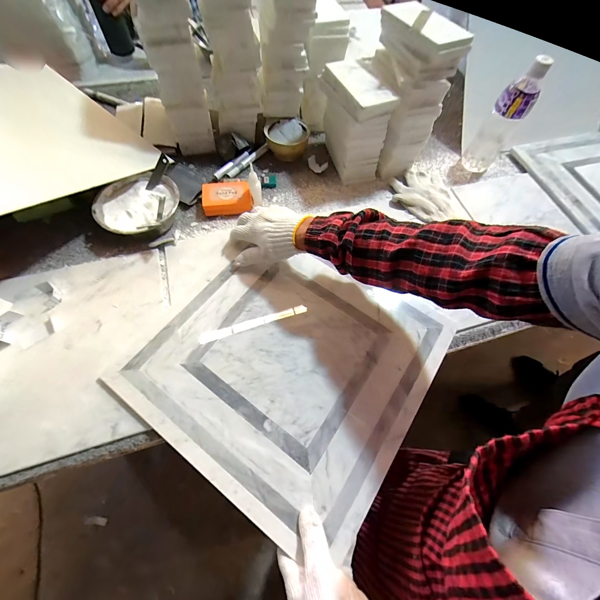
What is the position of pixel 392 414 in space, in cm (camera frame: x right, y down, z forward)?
(13.4, 16.5, 40.1)

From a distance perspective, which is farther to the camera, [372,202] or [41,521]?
[41,521]

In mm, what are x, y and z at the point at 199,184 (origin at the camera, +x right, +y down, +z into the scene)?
(-208, -237, 572)

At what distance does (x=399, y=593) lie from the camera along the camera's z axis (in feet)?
1.145

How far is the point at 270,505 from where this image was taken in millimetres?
344

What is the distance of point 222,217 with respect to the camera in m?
0.561

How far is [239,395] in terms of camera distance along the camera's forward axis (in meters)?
0.397

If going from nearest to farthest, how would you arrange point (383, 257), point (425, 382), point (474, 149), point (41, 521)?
point (383, 257)
point (425, 382)
point (474, 149)
point (41, 521)

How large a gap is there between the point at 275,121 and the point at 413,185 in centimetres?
35.1

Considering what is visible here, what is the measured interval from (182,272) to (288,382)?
0.271 m

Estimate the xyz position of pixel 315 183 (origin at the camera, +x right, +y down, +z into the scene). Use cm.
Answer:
(3.4, -25.8, 61.3)

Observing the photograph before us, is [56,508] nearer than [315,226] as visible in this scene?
No

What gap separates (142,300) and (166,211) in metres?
0.183

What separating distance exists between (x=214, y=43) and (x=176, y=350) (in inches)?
23.12

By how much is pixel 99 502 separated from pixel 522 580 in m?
1.287

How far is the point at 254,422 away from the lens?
1.258ft

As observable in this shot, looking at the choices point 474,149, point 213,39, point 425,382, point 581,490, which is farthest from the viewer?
point 474,149

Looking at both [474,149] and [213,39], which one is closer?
[213,39]

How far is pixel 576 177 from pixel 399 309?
1.879 feet

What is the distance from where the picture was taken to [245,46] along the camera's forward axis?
526 millimetres

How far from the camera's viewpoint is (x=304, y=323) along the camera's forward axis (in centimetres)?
45.0

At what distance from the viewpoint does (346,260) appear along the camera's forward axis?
364 mm

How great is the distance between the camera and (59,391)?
0.399 meters
